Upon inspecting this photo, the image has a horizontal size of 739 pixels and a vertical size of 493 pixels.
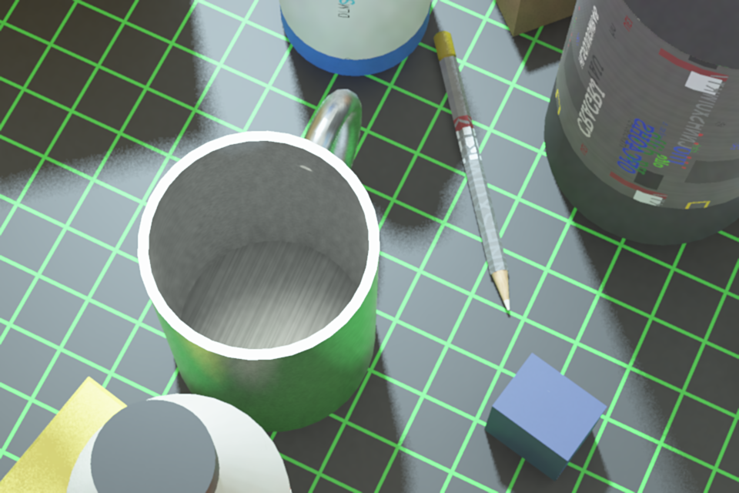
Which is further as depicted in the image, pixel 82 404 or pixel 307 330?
pixel 307 330

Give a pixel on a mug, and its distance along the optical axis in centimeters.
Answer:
[268, 268], 61.1 centimeters

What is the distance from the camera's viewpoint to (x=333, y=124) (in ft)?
1.766

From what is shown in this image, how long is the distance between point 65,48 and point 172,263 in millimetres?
127

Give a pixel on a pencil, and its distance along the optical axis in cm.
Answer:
(473, 163), 62.2 cm

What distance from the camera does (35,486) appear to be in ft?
1.794

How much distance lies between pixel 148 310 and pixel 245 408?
0.226 feet

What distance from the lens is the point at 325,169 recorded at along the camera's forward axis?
528mm

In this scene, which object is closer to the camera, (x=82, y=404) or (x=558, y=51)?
(x=82, y=404)

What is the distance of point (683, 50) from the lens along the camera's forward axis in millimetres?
473

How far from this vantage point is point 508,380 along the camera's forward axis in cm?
60.2

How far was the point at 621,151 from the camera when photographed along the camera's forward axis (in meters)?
0.554

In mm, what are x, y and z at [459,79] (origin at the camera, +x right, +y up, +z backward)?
(35, 65, -635)

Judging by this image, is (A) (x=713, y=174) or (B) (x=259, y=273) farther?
(B) (x=259, y=273)

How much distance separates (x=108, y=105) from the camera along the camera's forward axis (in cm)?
63.6

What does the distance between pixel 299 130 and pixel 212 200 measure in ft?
0.280

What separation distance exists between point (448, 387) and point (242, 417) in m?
0.161

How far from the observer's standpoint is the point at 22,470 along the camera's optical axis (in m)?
0.549

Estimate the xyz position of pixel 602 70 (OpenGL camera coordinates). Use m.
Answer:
(0.074, 0.056, -0.523)
